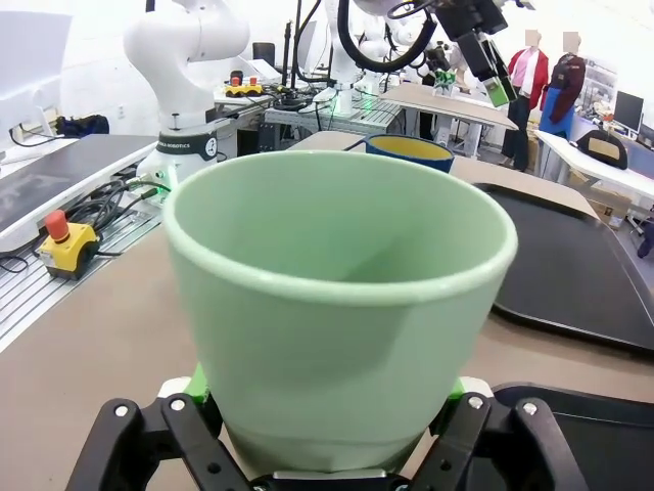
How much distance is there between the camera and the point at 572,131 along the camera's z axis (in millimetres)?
2899

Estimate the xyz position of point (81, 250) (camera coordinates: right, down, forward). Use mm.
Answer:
(-394, -6, 498)

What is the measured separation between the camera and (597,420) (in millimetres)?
200

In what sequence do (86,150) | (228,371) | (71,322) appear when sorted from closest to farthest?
1. (228,371)
2. (71,322)
3. (86,150)

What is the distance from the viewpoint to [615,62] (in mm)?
3147

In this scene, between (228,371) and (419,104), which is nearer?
(228,371)

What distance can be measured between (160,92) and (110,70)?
270.0cm

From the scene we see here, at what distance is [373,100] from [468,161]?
1.51m

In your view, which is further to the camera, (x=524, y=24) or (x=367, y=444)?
(x=524, y=24)

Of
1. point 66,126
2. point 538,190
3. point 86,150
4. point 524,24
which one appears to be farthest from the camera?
point 524,24

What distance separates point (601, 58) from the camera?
10.586 ft

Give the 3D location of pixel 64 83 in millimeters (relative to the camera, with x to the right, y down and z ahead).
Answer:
(-1986, -1285, 2063)

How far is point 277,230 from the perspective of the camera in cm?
11.9

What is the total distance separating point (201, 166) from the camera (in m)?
0.69

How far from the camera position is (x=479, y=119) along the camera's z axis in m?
1.37

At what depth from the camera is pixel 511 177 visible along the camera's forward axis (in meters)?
0.66

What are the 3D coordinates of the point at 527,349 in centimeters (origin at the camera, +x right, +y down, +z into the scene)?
(16.7, 8.0, 27.1)

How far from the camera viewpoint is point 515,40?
3.50 meters

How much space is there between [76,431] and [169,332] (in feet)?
0.35

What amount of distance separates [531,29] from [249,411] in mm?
4920

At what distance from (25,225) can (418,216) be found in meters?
0.73

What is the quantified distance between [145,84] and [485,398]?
3633 millimetres
